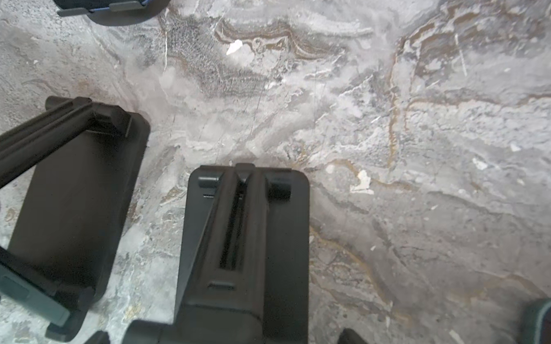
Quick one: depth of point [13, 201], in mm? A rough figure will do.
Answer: About 162 mm from the camera.
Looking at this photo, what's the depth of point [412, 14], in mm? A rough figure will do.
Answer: I'd estimate 199 mm.
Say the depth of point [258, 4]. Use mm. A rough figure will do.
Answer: 204 mm, roughly.
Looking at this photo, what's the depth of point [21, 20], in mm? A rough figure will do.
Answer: Approximately 204 mm.
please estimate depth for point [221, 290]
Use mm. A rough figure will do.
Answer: The camera is 80 mm from point [221, 290].
